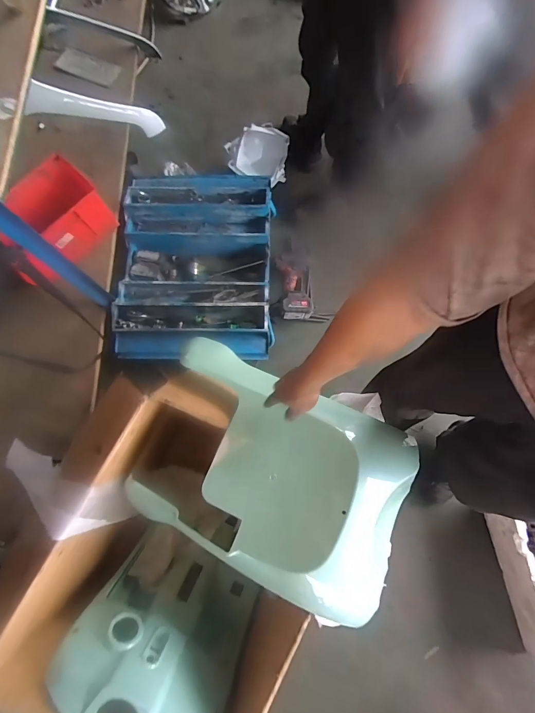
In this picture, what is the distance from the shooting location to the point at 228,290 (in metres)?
1.141

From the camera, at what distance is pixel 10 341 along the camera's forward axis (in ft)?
3.245

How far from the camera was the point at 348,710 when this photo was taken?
3.313 ft

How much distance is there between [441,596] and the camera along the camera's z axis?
1.070m

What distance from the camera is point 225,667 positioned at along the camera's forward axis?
77.4cm

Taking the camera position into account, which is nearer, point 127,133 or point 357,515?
point 357,515

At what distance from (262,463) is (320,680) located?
83.1 cm

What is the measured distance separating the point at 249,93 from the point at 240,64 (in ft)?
0.469

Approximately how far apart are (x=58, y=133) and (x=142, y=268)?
558mm

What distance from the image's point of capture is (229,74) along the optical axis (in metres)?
1.367

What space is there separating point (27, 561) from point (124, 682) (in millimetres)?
530

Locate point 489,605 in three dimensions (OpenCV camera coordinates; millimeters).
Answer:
(711, 797, 1061)

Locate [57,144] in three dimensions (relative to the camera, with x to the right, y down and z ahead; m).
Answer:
(-0.754, -0.761, 1.190)

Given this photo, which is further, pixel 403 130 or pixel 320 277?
pixel 320 277

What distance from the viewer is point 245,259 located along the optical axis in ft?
4.132

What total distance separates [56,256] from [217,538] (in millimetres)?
846

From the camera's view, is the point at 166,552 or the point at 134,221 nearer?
the point at 166,552

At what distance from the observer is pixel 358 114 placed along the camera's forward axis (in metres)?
1.183

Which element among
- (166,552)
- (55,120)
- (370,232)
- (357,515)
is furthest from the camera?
(370,232)

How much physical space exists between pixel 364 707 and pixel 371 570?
689mm

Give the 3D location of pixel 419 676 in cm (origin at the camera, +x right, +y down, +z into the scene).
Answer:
(46.8, 98.6, 102.2)

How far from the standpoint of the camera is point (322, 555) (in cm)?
64.9

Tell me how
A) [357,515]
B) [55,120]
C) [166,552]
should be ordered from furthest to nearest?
1. [55,120]
2. [166,552]
3. [357,515]
